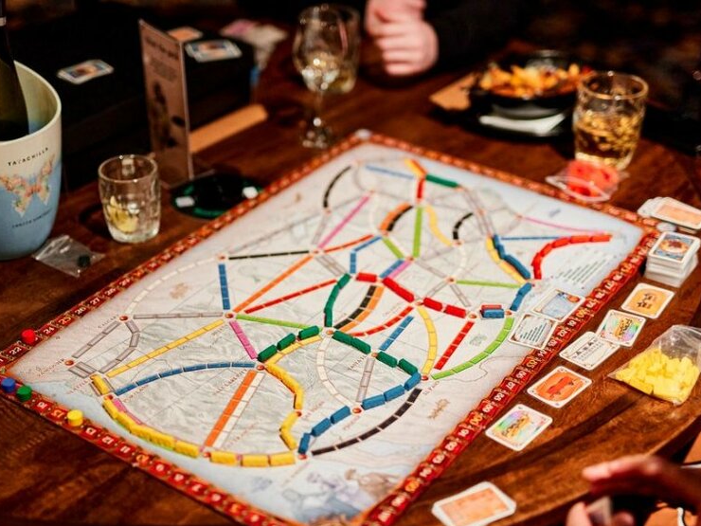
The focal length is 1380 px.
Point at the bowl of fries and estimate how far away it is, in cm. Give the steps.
Position in the image: (528, 84)
Endpoints: (470, 95), (590, 72)
Apparent size = sqrt((590 - 470)^2 + (95 - 72)^2) = 122 px
True size ≈ 16.6 cm
Distance from the camera = focal length * true size / apparent size = 1380 * 16.6 / 122 = 187.8 cm
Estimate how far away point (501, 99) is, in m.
1.824
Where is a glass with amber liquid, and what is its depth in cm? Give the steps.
Position in the image: (609, 118)
Endpoints: (599, 164), (619, 73)
Apparent size = sqrt((619 - 599)^2 + (164 - 73)^2) = 93 px
True size ≈ 11.7 cm
Distance from the camera = focal length * true size / apparent size = 1380 * 11.7 / 93 = 173.6 cm
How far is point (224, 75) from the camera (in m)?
1.826
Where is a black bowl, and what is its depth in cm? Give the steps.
Position in the image: (524, 102)
Endpoints: (471, 106), (581, 66)
Apparent size = sqrt((581 - 471)^2 + (106 - 66)^2) = 117 px
True size ≈ 15.5 cm
Distance from the camera = focal length * true size / apparent size = 1380 * 15.5 / 117 = 182.8 cm
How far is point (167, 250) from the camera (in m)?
1.600
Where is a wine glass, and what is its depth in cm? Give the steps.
Position in the image: (319, 63)
Endpoints: (315, 146), (323, 4)
Apparent size = sqrt((323 - 315)^2 + (146 - 4)^2) = 142 px
True size ≈ 18.7 cm
Distance from the camera = focal length * true size / apparent size = 1380 * 18.7 / 142 = 181.7 cm
